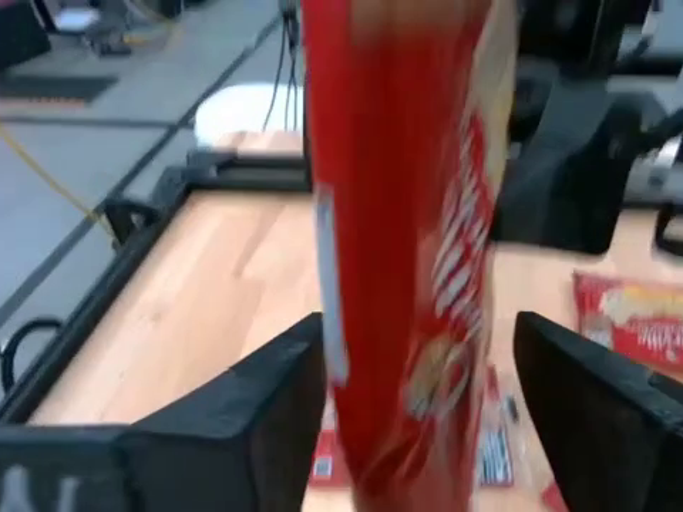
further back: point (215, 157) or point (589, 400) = point (215, 157)
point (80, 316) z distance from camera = 47.9 cm
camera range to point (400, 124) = 6.8 cm
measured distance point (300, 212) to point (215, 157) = 17.1 cm
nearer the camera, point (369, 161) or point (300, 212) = point (369, 161)
